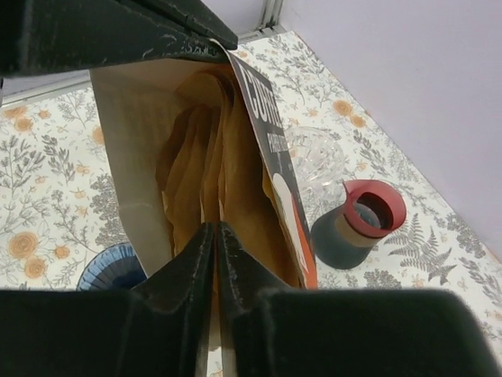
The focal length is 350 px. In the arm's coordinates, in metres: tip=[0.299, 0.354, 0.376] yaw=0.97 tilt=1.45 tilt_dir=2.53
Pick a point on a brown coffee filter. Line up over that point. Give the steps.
Brown coffee filter: pixel (196, 160)
Going straight down, the gripper lands at: (212, 232)
Error right in the picture ≈ -0.007 m
Error up in the picture ≈ 0.044 m
Picture right, in the arm's axes = (cos(yaw), sin(yaw)) = (cos(0.97), sin(0.97)) = (0.565, 0.825)
Picture up, in the arm's axes = (-sin(yaw), cos(yaw)) = (-0.825, 0.565)
Move = error right * picture right + error up * picture up = -0.007 * (0.565, 0.825) + 0.044 * (-0.825, 0.565) = (-0.040, 0.019) m
Target = tip + move = (0.299, 0.354) + (-0.040, 0.019) = (0.259, 0.373) m
Distance to move = sqrt((-0.040)^2 + 0.019^2) = 0.044 m
Already lined up (within 0.02 m)? 0.044 >= 0.02, so no
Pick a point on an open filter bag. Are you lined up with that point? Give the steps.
Open filter bag: pixel (128, 137)
Going straight down, the gripper lands at: (212, 232)
Error right in the picture ≈ -0.041 m
Error up in the picture ≈ 0.047 m
Picture right, in the arm's axes = (cos(yaw), sin(yaw)) = (cos(0.97), sin(0.97)) = (0.565, 0.825)
Picture up, in the arm's axes = (-sin(yaw), cos(yaw)) = (-0.825, 0.565)
Move = error right * picture right + error up * picture up = -0.041 * (0.565, 0.825) + 0.047 * (-0.825, 0.565) = (-0.062, -0.007) m
Target = tip + move = (0.299, 0.354) + (-0.062, -0.007) = (0.237, 0.347) m
Distance to move = sqrt((-0.062)^2 + (-0.007)^2) = 0.062 m
Lined up (within 0.02 m)? 0.062 >= 0.02, so no
